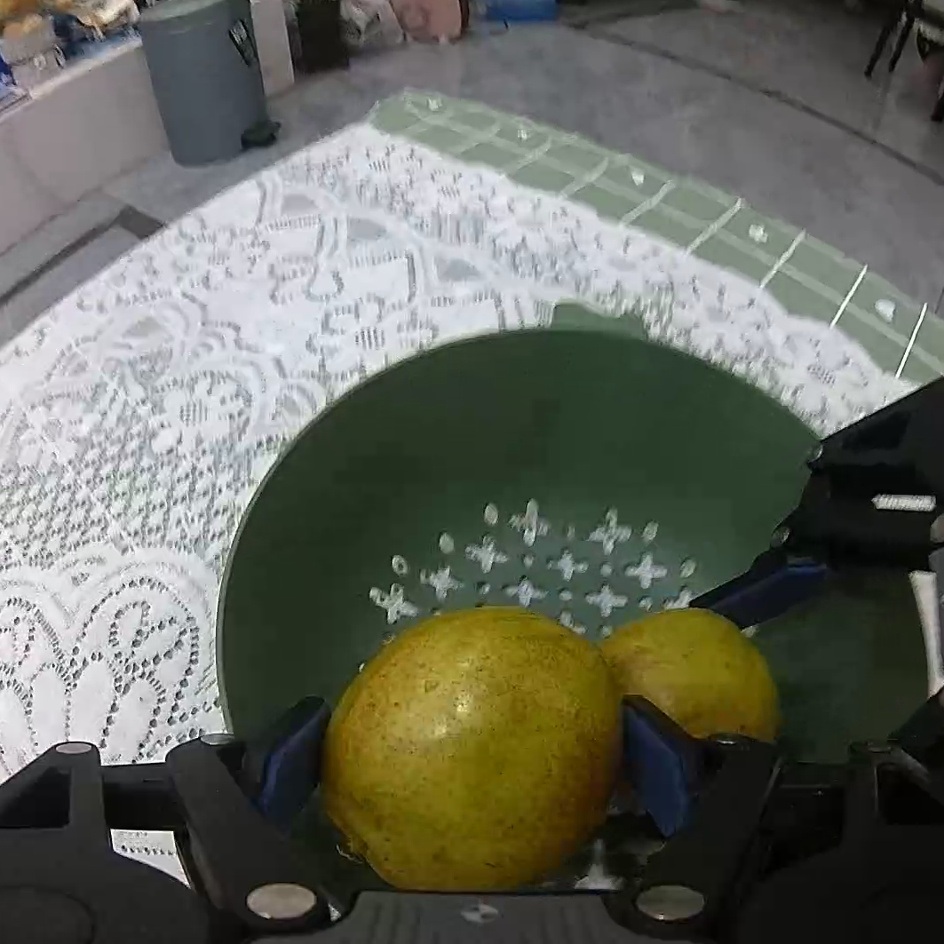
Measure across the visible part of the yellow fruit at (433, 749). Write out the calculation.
Real size: about 5.9 cm
Edge pixels: (324, 749), (620, 749)
Apparent size = 620 - 324 = 296 px
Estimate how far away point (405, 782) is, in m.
0.114
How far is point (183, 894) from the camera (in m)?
0.056
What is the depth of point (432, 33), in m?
1.614
